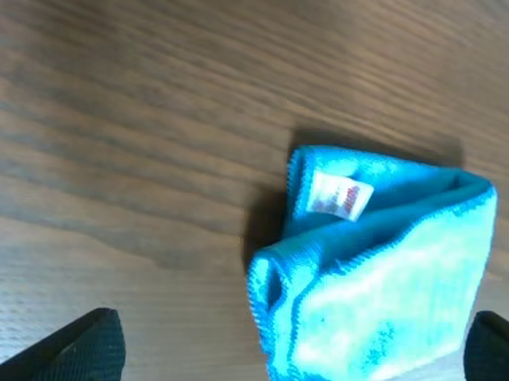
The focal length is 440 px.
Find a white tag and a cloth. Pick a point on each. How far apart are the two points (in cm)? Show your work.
White tag: at (338, 197), depth ≈ 22.2 cm
Cloth: at (362, 284), depth ≈ 21.5 cm
Gap in the image plane ≈ 4.4 cm
Depth gap = 22.2 - 21.5 = 0.7 cm
Total distance = √(gap in the image plane² + depth gap²) = √(4.4² + 0.7²) = 4.5 cm
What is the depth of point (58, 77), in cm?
17.0
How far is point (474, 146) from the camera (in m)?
0.311
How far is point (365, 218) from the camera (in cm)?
22.4
